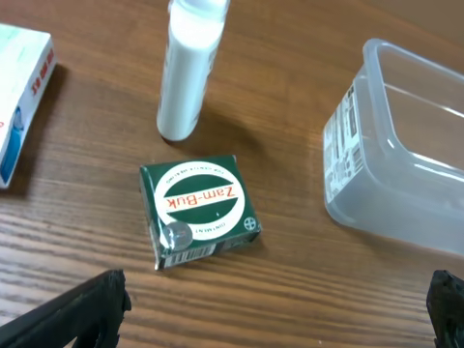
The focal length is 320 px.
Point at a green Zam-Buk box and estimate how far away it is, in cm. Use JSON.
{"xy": [202, 217], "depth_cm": 18.8}
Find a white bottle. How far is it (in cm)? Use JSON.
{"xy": [197, 14], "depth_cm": 17.7}
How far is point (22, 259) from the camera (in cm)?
16.7
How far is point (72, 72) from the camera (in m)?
0.246
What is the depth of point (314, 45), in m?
0.411
